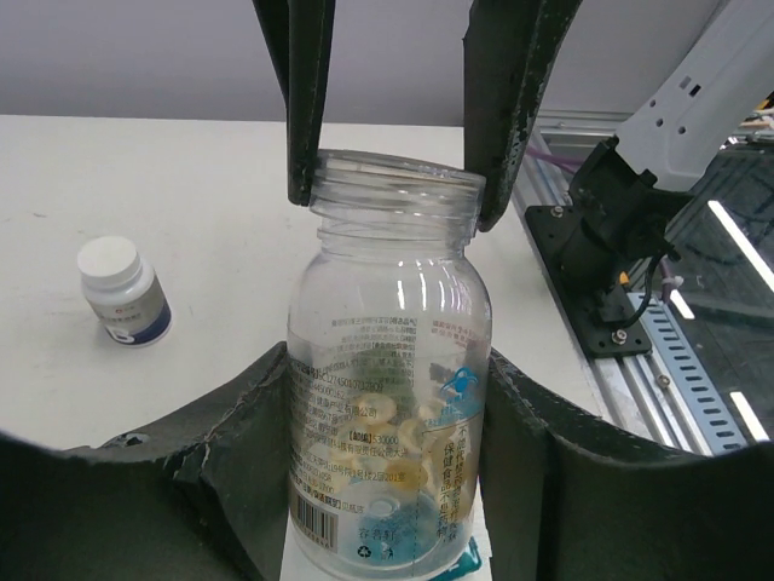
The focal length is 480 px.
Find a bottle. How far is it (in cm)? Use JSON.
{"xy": [391, 317], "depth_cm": 9.9}
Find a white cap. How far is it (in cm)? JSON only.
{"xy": [109, 259], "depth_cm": 33.1}
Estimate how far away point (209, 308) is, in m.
0.417
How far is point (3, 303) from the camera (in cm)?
39.4
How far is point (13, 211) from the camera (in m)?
0.454
